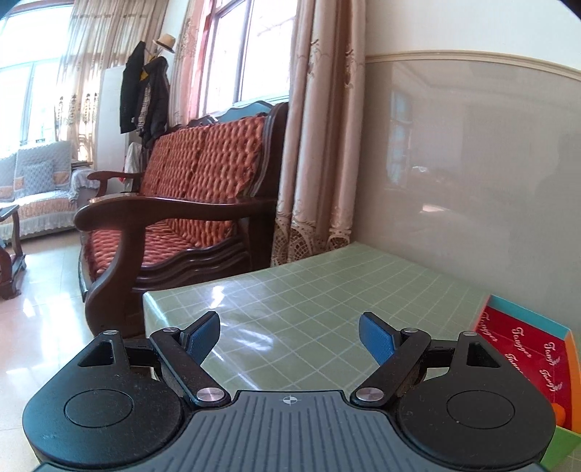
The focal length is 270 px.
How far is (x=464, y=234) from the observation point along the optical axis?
519 mm

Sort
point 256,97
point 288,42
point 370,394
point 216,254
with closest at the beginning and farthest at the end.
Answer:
point 370,394, point 216,254, point 288,42, point 256,97

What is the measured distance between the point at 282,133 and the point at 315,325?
0.628 meters

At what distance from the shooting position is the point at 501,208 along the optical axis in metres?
0.445

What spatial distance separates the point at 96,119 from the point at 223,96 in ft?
6.423

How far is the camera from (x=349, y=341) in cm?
30.7

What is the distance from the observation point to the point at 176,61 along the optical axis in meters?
1.534

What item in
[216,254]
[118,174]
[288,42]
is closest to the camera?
[216,254]

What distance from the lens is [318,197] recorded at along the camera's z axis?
27.15 inches

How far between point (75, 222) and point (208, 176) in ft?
2.047

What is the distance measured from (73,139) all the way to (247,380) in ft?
11.054

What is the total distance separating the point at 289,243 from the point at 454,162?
18.25 inches

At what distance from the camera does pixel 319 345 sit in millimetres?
295

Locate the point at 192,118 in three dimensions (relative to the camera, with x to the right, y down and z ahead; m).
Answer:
(-0.660, -0.897, 1.593)

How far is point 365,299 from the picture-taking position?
40.8cm

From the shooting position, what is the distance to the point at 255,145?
80.1cm

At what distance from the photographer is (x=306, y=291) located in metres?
0.418

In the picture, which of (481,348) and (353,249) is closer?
(481,348)

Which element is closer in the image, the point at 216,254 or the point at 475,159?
the point at 475,159

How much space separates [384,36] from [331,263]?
25.99 inches

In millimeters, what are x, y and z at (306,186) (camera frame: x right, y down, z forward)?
(41, -162, 664)

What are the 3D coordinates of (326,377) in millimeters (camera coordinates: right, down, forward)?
(36, 126, 247)

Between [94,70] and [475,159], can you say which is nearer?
[475,159]
